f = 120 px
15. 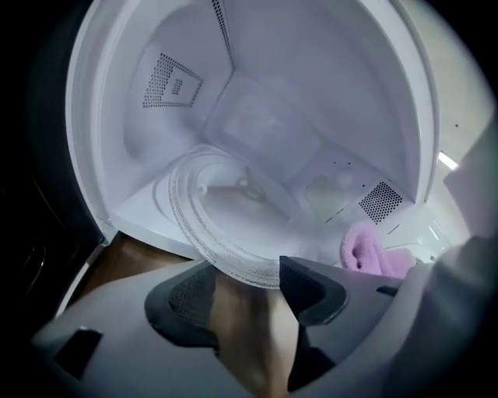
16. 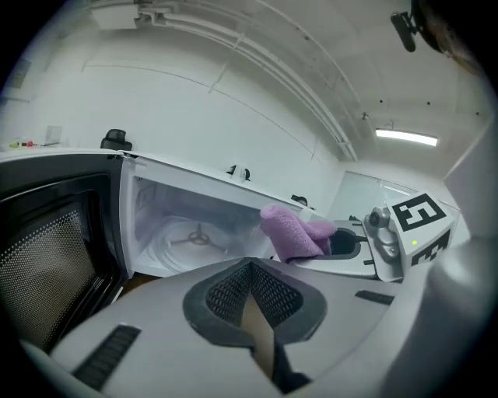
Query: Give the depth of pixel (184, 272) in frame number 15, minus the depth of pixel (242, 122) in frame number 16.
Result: -166.9 centimeters
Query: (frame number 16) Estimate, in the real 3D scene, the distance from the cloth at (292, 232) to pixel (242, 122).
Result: 209.5 centimeters
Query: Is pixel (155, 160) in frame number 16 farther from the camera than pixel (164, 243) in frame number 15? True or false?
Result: True
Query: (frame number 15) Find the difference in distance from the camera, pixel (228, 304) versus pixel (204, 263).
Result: 2.8 centimeters
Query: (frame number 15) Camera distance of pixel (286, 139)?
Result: 27.4 centimeters
